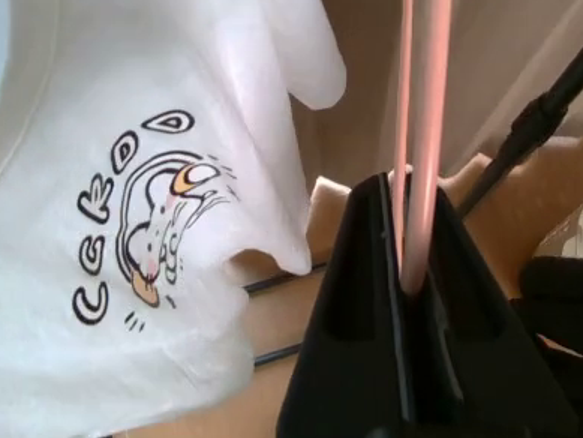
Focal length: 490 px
Let me know the depth of the spot at pixel <222, 149>. No need to be exact. Reply in plain English.
Answer: 0.41 m from the camera.
Please report the distance between the lens and the spot at pixel <508, 269>. No need to be exact. Reply in plain English.
Answer: Somewhere near 1.15 m.
How far is the spot at pixel <120, 416> beyond the spot at pixel <53, 356> as seen from the camera? No need to be exact. Reply in plain English.
Answer: Looks like 0.12 m.
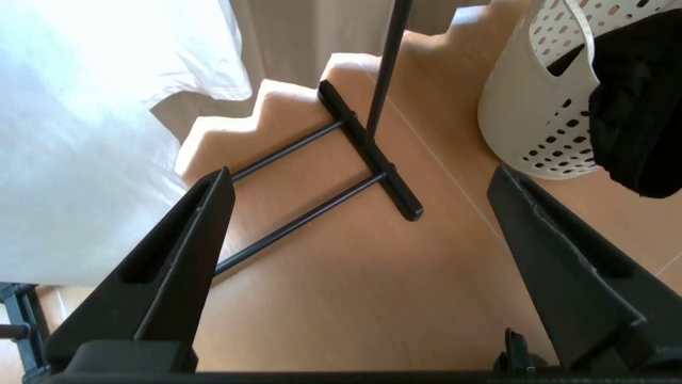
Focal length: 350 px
Let me know the depth of the spot at pixel <470, 203>. No need to be exact. Reply in plain English.
Answer: 0.80 m from the camera.
Please report the distance between the lens and the spot at pixel <540, 86>. No need to be exact. Reply in plain English.
Answer: Somewhere near 0.60 m.
How far is the spot at pixel <356, 306> beyond the spot at pixel <140, 90> as seen from the camera? No need to be exact. Reply in plain English.
Answer: Looks like 0.28 m.
